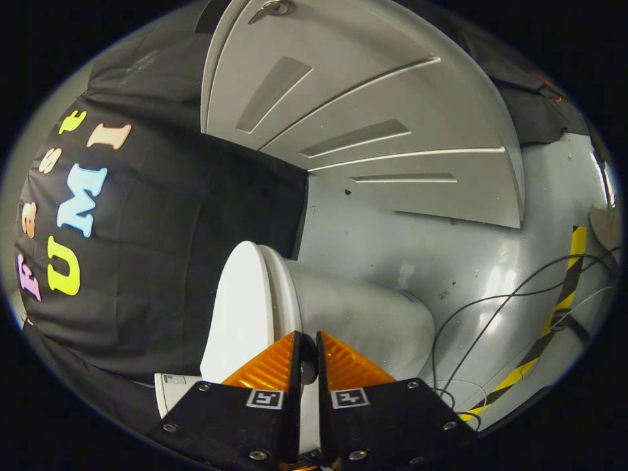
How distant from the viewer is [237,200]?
998mm

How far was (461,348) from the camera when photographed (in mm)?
355

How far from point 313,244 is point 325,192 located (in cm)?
28.2

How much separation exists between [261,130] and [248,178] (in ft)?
2.677

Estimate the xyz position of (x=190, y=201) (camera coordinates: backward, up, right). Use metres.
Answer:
(-0.870, 0.189, -0.570)

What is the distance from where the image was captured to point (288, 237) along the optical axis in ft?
3.782

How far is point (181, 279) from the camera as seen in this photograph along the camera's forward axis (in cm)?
83.6

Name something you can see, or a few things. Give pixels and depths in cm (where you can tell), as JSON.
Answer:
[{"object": "yellow-black tape strip", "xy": [562, 294]}, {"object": "floor", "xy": [404, 248], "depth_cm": 57.9}, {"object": "black cloth wall", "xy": [163, 261], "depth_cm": 79.4}, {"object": "grey door", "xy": [366, 111], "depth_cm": 15.9}, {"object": "toilet lid", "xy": [248, 307]}]

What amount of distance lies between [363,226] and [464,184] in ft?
1.713

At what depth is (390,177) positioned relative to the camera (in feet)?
1.088

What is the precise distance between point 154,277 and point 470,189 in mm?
1117

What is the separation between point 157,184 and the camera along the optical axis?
77.9cm

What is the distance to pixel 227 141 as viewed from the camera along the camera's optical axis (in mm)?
957

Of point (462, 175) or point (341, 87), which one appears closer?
point (341, 87)

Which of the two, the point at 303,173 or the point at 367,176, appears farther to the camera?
the point at 303,173

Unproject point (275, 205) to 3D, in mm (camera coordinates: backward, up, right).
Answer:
(-1116, 182, -205)

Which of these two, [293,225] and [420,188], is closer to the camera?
[420,188]

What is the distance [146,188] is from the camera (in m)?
0.746
